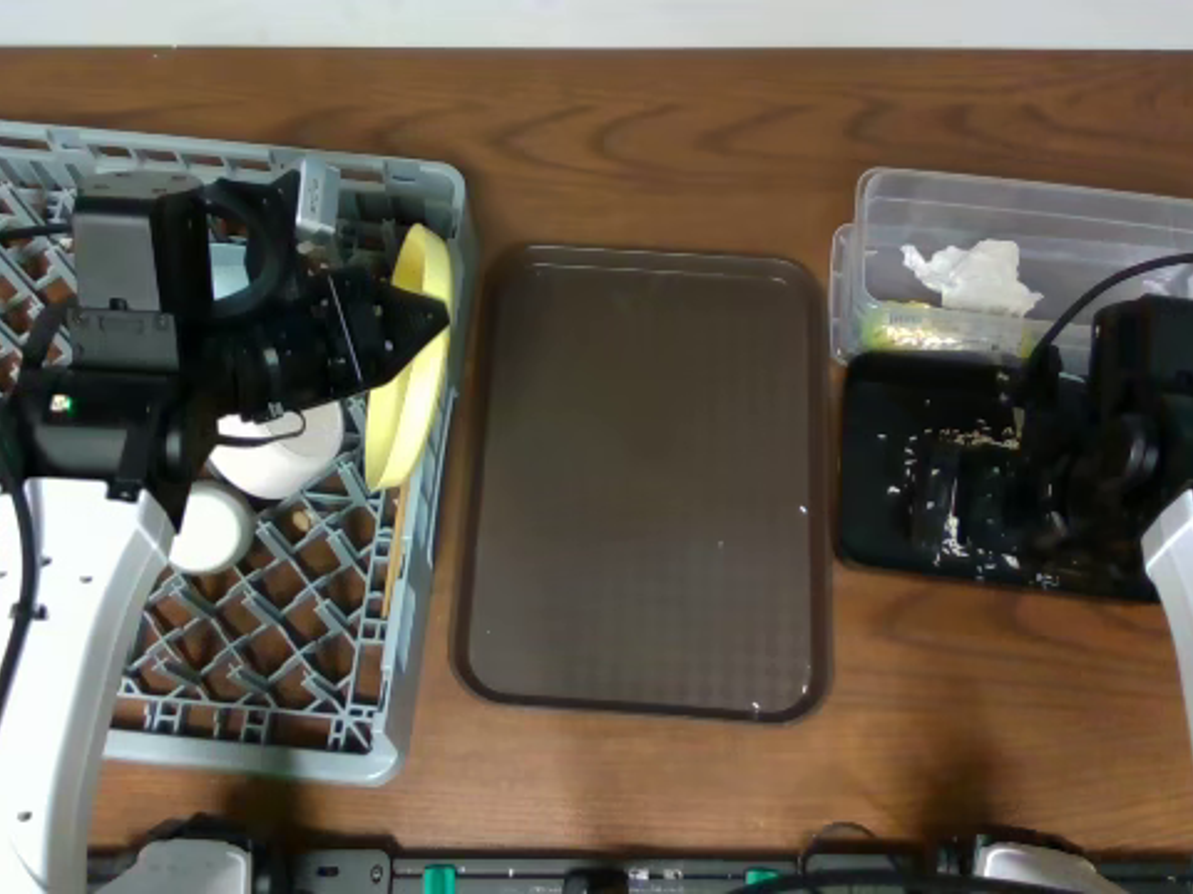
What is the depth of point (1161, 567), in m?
0.513
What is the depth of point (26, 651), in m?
0.441
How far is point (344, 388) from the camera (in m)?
0.607
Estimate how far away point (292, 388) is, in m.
0.609
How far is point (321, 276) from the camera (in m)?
0.595
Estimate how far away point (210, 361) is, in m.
0.572
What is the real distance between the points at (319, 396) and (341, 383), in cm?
2.9
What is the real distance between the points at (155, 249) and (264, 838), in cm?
39.5
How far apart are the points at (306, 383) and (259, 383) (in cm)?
3.0
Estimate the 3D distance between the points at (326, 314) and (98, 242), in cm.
12.7
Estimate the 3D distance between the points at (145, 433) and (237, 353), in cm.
10.3
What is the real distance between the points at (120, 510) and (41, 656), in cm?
6.6
